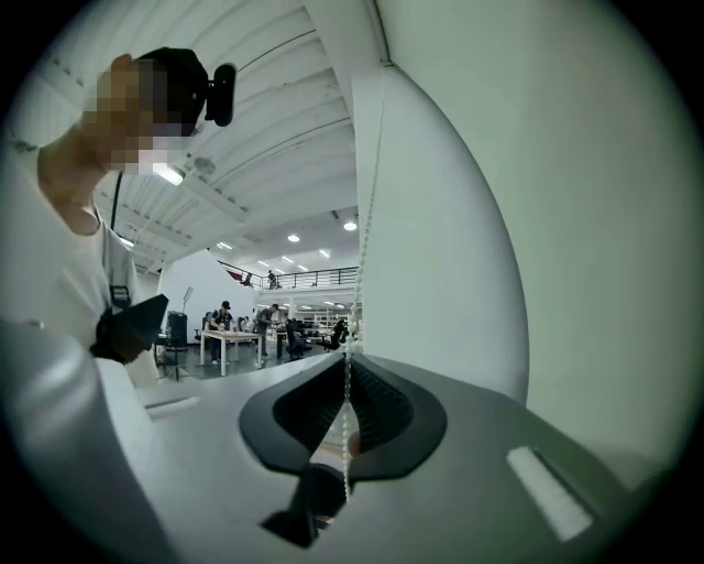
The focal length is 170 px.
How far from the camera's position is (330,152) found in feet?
4.24

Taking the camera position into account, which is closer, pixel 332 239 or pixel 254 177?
pixel 254 177

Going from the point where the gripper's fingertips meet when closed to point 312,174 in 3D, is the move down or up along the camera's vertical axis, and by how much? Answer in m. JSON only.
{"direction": "up", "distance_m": 1.105}

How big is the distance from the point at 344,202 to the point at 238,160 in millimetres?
1171

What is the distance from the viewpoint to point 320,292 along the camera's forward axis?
4.59 metres

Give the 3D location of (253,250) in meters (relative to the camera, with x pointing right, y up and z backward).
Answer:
(-2.720, 0.724, -4.155)

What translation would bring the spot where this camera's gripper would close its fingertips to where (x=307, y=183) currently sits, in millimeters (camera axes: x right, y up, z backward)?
(-479, 1067, -1524)

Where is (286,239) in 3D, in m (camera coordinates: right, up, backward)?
(-1.667, 0.947, -3.994)

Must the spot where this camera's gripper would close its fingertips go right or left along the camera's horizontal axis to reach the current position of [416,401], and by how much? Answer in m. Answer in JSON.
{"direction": "right", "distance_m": 0.034}

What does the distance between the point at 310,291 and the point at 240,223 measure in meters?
2.95

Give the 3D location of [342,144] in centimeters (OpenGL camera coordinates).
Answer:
(-8.3, 114.6, -121.8)

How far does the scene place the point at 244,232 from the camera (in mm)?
2090

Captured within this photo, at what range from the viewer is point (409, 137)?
284 mm

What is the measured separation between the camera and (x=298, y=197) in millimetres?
1776

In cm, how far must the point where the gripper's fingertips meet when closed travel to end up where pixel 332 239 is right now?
382.9

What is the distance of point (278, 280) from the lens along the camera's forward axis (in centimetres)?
486.8

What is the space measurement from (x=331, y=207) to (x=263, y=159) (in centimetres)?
84.5

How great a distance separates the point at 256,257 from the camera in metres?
4.13

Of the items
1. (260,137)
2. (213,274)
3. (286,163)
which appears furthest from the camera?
(213,274)

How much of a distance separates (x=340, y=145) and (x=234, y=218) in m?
1.62

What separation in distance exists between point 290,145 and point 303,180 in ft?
1.36

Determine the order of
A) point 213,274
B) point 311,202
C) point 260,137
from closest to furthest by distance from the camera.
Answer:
point 260,137 → point 311,202 → point 213,274

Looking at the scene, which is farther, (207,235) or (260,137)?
(207,235)

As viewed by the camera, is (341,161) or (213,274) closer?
(341,161)

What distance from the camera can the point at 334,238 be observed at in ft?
12.44

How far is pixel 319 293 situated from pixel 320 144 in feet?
12.49

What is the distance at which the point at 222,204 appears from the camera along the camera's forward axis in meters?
1.64
